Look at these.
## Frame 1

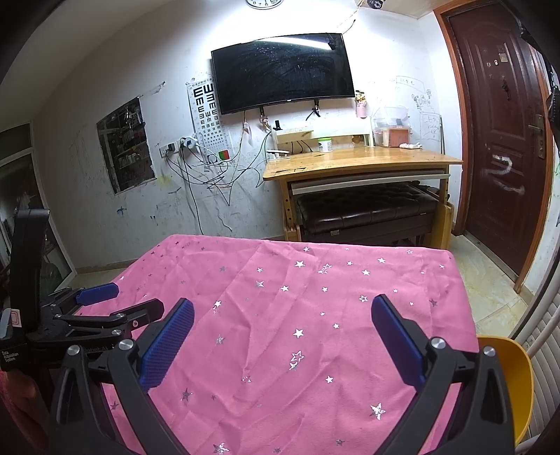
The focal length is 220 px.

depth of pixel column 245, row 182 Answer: 1.57 m
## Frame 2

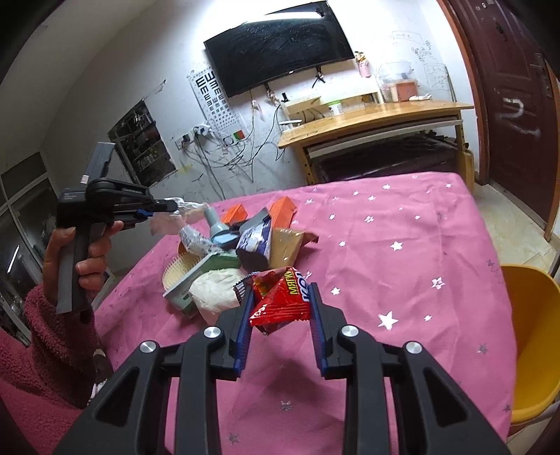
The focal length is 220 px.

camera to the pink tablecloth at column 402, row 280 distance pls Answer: 0.14 m
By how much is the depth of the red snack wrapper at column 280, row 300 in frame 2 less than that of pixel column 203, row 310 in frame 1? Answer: 0.14 m
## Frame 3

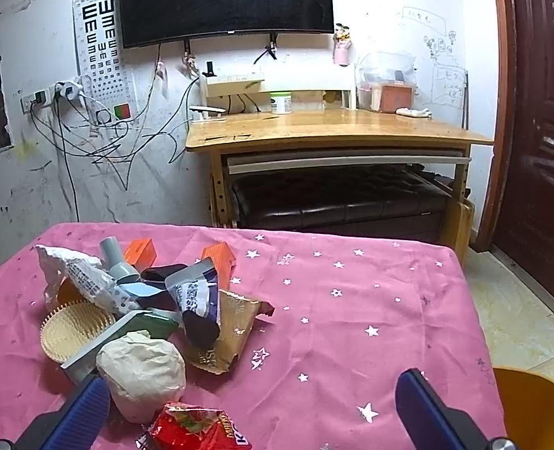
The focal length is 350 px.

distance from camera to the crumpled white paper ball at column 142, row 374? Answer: 0.18 m
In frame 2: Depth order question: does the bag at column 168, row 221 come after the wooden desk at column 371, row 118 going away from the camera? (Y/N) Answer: N
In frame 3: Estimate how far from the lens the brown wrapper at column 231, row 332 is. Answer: 0.23 m
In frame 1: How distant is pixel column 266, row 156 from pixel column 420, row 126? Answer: 1.33 m
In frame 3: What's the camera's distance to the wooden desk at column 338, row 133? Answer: 1.06 m
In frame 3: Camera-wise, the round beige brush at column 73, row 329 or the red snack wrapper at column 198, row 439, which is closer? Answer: The red snack wrapper
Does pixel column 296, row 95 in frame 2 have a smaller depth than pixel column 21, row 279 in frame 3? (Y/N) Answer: N
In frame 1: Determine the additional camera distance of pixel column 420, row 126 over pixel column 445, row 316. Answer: 1.17 m
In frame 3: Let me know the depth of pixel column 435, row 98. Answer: 1.74 m
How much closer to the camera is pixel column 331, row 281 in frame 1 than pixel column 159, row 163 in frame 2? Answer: 1.35 m
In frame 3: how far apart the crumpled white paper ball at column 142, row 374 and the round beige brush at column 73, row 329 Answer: 0.09 m
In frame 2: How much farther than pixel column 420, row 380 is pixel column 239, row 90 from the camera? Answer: 1.18 m
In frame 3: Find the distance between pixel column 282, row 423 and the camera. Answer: 0.18 m
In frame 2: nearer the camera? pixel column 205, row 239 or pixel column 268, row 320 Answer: Pixel column 268, row 320
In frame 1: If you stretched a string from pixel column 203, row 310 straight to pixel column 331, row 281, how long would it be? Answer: 0.16 m
